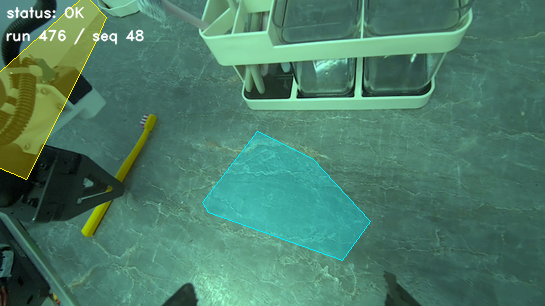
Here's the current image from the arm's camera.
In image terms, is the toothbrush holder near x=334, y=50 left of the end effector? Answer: No
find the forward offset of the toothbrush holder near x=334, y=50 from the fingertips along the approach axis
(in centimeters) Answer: 16.1
